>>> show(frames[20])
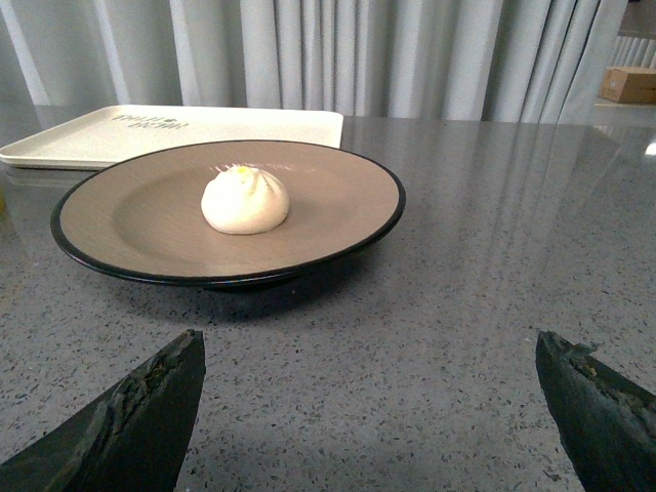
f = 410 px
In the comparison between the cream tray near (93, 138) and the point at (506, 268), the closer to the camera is the point at (506, 268).
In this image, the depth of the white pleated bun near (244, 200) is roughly 25.8 centimetres.
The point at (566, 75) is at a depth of 63.3 centimetres.
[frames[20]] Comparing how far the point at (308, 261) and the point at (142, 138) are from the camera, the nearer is the point at (308, 261).
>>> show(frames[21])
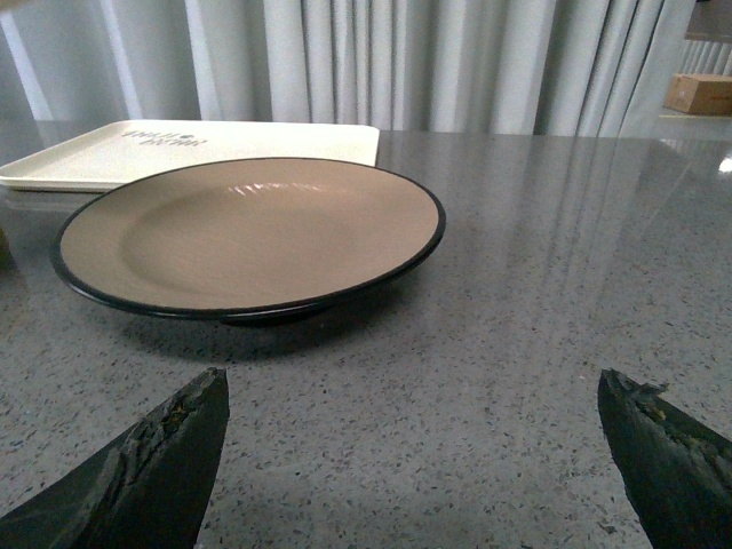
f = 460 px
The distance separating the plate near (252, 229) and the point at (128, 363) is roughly 12.9 centimetres.
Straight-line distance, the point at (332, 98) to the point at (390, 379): 56.2 centimetres.
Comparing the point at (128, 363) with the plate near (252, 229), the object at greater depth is the plate near (252, 229).
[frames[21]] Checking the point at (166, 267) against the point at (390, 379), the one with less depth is the point at (390, 379).
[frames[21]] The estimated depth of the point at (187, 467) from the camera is 8.2 centimetres.
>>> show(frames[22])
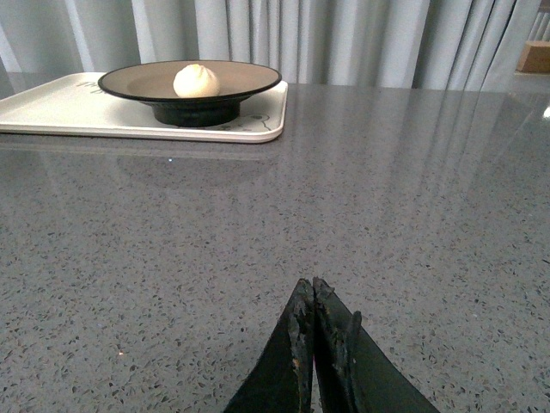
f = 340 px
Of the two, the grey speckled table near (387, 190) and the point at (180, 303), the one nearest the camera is the point at (180, 303).
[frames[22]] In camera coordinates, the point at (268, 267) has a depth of 21.4 centimetres.
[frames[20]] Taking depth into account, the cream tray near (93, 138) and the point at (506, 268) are 54.4 centimetres apart.
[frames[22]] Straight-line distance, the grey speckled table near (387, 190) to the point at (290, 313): 24.3 centimetres.
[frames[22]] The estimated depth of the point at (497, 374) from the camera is 15.7 centimetres.
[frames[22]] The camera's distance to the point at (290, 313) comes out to 8.2 centimetres.
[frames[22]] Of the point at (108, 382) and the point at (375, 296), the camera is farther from the point at (375, 296).
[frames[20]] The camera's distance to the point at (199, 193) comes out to 32.2 centimetres.
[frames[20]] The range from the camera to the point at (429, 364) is 20.6 centimetres.
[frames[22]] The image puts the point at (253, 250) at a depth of 22.6 centimetres.
